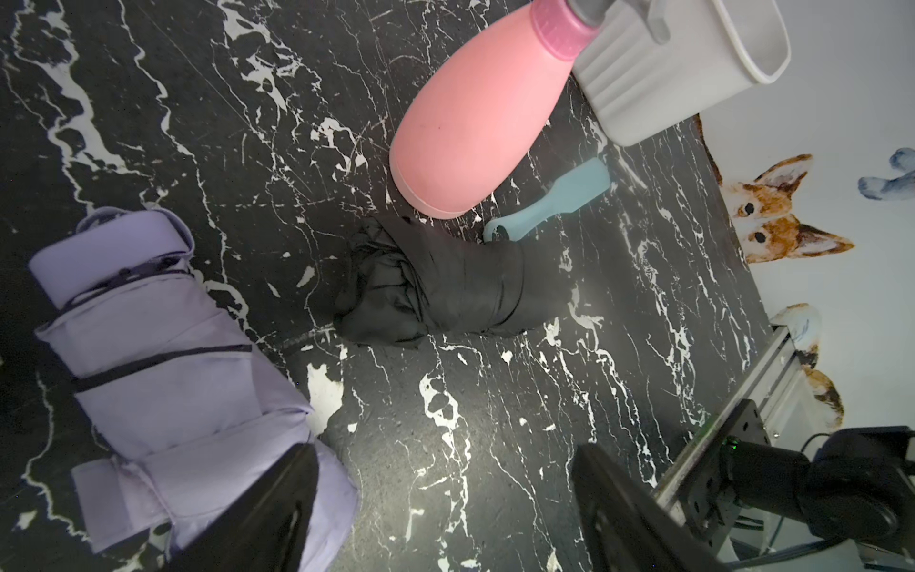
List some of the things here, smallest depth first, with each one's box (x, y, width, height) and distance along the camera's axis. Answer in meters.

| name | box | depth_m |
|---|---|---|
| black rolled cloth | [335, 214, 235, 134] | 0.174 |
| pink spray bottle | [390, 0, 224, 219] | 0.179 |
| light blue plastic spatula | [483, 157, 128, 85] | 0.320 |
| white plastic bin | [573, 0, 218, 146] | 0.326 |

